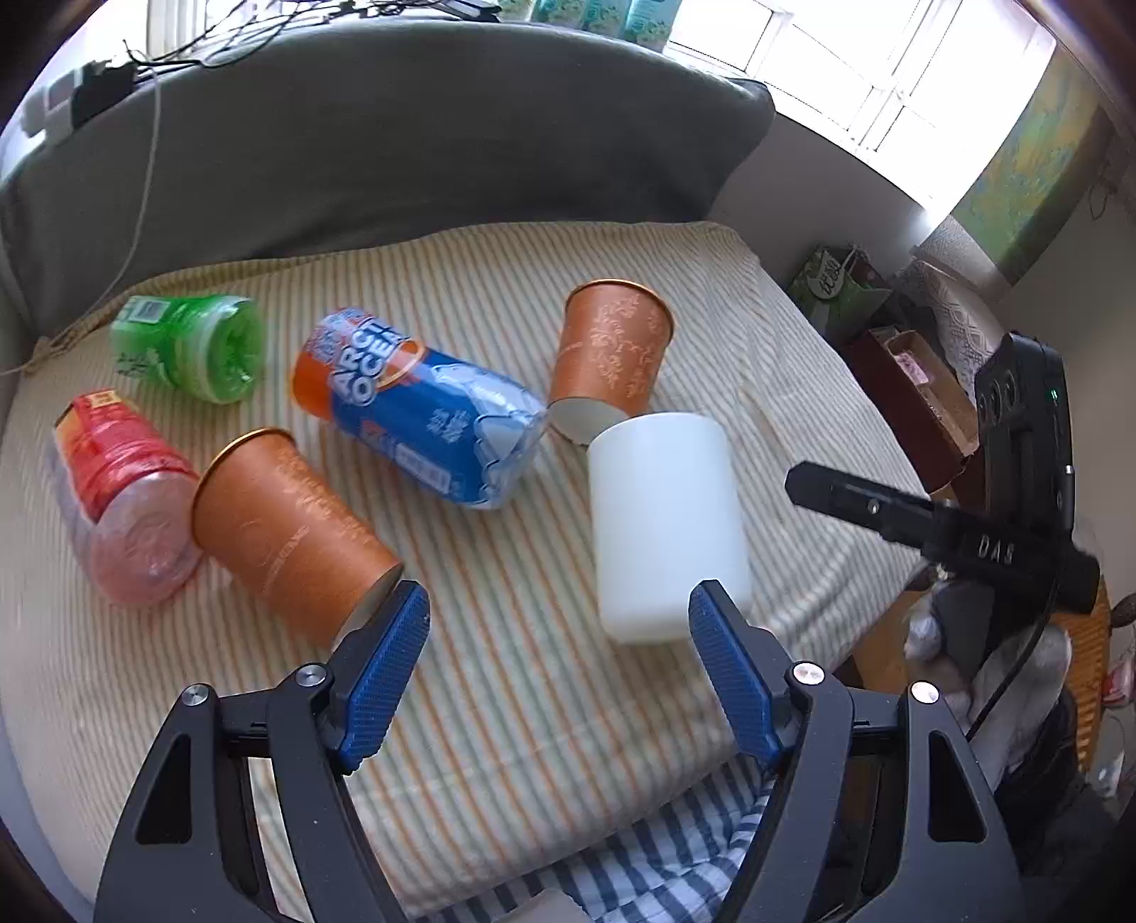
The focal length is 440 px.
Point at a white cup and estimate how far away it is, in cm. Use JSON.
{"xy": [669, 527], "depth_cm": 17.0}
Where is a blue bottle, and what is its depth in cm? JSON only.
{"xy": [427, 419], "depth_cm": 18.0}
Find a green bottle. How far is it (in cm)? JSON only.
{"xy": [192, 348], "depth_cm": 16.8}
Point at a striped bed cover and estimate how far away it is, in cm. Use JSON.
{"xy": [498, 675], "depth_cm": 18.7}
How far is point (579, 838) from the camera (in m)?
0.16
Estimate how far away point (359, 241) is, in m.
0.32
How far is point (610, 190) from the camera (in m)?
0.40
